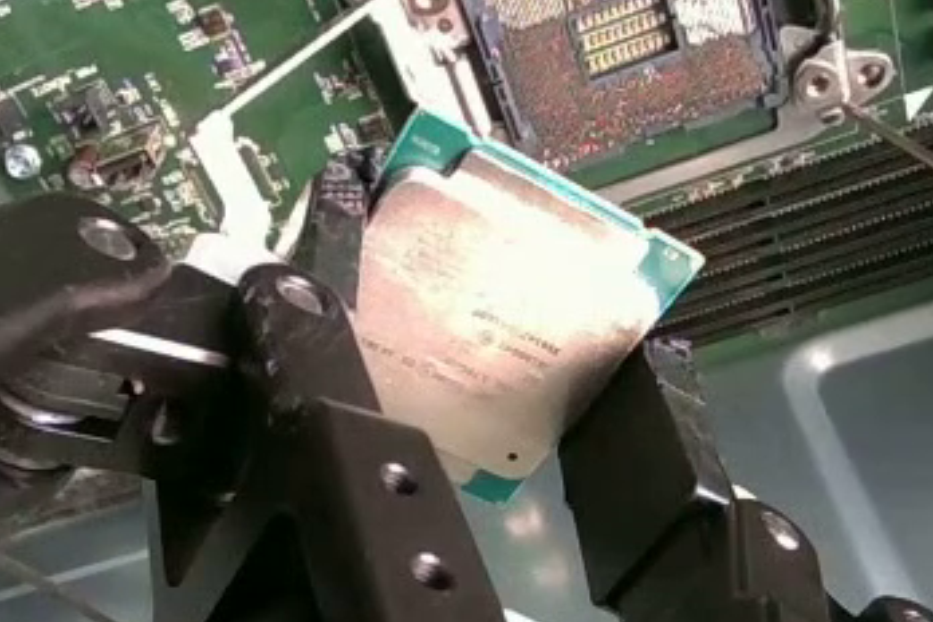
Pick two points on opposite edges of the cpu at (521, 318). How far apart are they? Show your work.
Physical span ≈ 4.2 cm
Edge pixels: (376, 198), (601, 384)
Apparent span = √((601 − 376)² + (384 − 198)²) = 292 px
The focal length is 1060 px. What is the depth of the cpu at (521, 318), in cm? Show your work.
Depth = focal length × physical span / apparent span = 1060 × 4.2 / 292 = 15.2 cm
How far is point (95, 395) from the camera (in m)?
0.110
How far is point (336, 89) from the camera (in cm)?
23.0
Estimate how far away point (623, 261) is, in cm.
14.1
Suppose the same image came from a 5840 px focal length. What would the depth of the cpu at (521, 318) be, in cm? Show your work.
Depth = focal length × physical span / apparent span = 5840 × 4.2 / 292 = 84.0 cm
